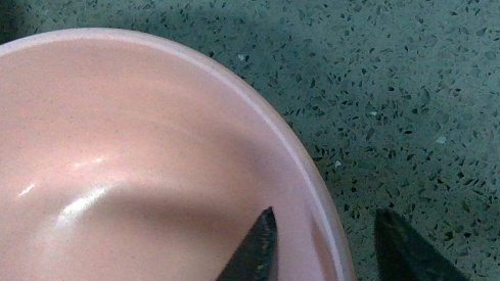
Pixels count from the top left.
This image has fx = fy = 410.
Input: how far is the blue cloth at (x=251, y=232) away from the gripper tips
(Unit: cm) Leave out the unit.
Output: Blue cloth not visible
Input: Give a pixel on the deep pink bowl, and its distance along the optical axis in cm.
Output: (x=75, y=216), 14.2 cm
